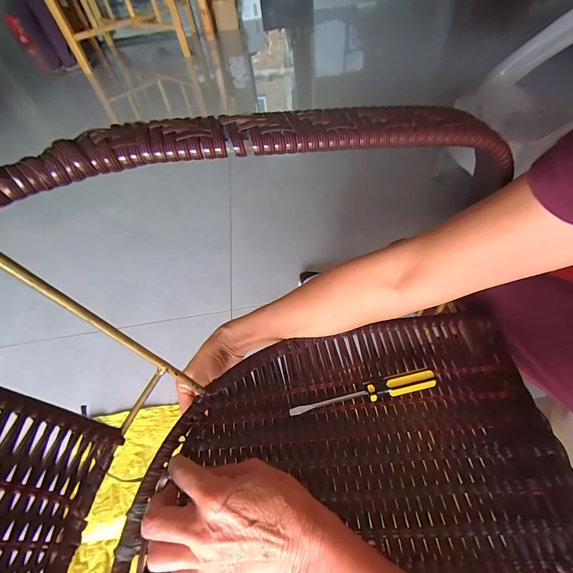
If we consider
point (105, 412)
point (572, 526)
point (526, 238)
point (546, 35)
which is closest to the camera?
point (526, 238)

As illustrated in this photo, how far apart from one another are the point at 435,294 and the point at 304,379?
0.157 m

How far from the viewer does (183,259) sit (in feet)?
3.496

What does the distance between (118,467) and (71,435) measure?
2.059 feet

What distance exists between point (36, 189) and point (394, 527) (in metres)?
0.341

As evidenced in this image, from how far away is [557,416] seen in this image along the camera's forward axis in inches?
15.66

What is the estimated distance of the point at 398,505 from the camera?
24.3 cm

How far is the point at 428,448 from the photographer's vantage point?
0.264 m

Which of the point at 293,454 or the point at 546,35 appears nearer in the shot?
the point at 293,454

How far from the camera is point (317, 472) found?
10.36 inches

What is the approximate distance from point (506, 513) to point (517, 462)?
4.2 centimetres

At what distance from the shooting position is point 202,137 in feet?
0.555

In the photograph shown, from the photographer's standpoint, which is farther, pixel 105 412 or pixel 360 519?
pixel 105 412

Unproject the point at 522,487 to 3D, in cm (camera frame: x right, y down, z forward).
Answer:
(19.9, 16.9, 24.3)

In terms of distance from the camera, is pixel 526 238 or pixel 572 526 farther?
pixel 572 526

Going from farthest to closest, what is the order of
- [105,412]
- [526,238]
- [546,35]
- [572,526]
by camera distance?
[546,35] > [105,412] > [572,526] > [526,238]

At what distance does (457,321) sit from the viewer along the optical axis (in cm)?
33.1

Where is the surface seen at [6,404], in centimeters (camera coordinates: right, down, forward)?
(-15.9, 6.7, 16.4)

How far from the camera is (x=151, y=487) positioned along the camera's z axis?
251mm

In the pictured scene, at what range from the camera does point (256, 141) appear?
0.568 ft

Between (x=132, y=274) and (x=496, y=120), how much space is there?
137.6 centimetres

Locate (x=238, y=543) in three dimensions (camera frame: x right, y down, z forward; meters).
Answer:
(-0.033, 0.175, 0.196)

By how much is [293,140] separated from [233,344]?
24.7cm
